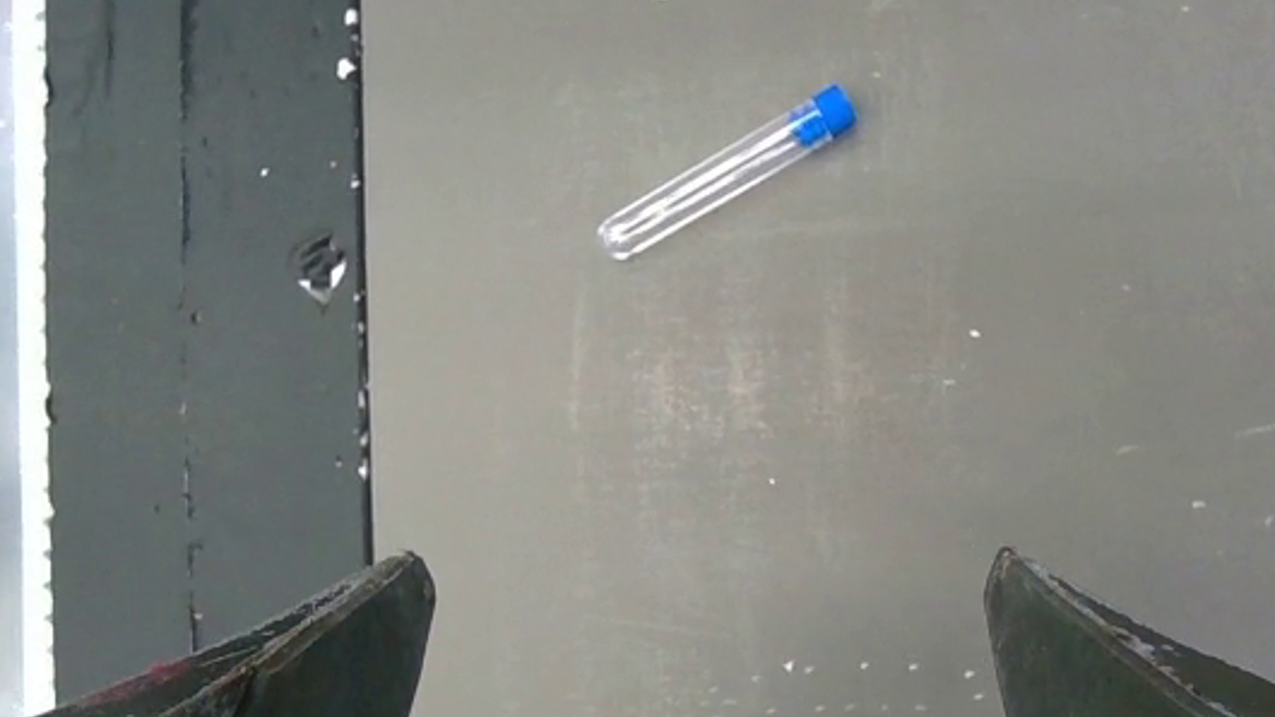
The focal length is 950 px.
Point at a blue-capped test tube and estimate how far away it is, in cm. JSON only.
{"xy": [823, 119], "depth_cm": 27.2}
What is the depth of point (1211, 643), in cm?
26.1
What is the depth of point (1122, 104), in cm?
26.7
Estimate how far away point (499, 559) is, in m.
0.296
